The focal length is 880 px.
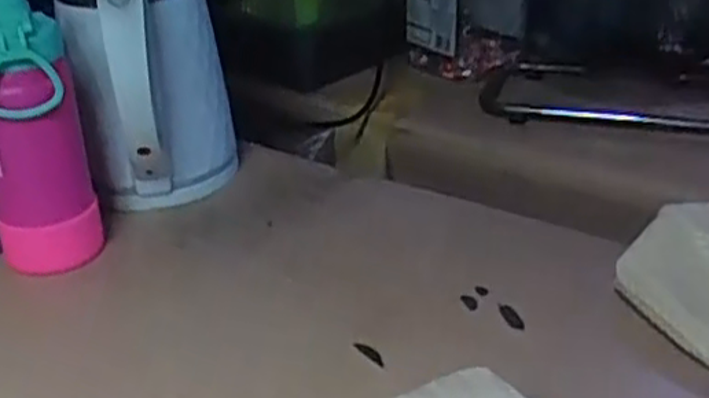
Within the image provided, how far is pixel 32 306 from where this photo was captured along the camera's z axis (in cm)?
62.4

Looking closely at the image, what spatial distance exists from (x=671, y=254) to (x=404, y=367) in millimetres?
191

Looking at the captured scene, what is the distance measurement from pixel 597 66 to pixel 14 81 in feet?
2.254

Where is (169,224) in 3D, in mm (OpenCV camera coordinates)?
(-154, 21, 722)

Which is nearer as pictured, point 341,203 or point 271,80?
point 341,203

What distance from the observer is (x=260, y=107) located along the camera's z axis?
40.43 inches

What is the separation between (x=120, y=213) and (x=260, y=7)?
14.83 inches

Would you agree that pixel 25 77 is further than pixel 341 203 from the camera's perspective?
No

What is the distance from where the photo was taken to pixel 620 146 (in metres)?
0.870

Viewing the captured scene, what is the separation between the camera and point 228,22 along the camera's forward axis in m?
1.034

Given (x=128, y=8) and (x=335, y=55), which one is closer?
(x=128, y=8)

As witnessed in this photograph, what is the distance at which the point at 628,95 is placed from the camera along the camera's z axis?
109.6 cm

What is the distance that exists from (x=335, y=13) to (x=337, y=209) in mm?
376

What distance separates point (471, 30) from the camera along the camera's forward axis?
1.036 meters

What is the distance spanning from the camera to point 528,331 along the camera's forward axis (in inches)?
22.32

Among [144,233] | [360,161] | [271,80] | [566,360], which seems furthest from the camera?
[271,80]

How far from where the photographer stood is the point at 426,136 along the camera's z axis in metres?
0.925

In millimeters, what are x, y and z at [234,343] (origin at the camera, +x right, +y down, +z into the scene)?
(-79, 95, 569)

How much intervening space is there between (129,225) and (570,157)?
16.70 inches

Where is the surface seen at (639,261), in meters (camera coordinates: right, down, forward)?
(0.181, 0.040, 0.574)

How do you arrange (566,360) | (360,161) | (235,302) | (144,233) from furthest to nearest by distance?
(360,161), (144,233), (235,302), (566,360)

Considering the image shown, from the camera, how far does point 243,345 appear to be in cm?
56.6

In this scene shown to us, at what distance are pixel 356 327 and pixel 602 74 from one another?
61.2 centimetres
